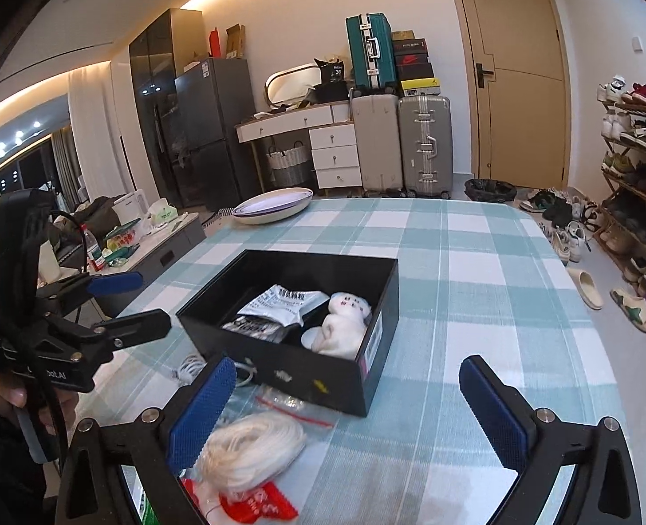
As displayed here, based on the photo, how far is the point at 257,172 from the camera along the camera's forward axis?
2.352m

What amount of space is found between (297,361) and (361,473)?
0.093 meters

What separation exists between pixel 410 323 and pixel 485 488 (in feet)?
0.591

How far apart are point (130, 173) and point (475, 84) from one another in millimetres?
3819

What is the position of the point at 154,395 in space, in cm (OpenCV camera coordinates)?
(-18.9, 13.9, 23.0)

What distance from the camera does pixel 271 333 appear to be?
0.788ft

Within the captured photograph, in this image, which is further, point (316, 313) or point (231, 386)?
point (316, 313)

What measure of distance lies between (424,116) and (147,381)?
1.828 m

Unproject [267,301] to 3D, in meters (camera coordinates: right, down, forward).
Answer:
(-0.060, 0.041, 0.287)

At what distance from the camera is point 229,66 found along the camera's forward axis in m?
1.858

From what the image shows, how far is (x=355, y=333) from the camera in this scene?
0.191 metres

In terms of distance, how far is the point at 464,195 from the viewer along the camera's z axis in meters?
1.737

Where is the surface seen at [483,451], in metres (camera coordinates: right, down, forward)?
(0.112, 0.135, 0.134)

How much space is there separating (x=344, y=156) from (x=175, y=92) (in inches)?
73.36

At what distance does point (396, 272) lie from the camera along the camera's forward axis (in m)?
0.230

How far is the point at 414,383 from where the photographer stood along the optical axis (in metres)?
0.203

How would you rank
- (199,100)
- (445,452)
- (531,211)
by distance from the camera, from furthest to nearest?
(199,100) > (531,211) > (445,452)

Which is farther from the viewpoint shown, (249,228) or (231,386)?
(249,228)

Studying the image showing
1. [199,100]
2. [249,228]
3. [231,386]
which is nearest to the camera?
[231,386]

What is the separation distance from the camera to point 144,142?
243.3 cm

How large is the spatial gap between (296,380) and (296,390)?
0.016 metres

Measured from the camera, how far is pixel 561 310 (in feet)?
0.720

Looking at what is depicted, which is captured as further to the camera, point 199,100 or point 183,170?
point 183,170
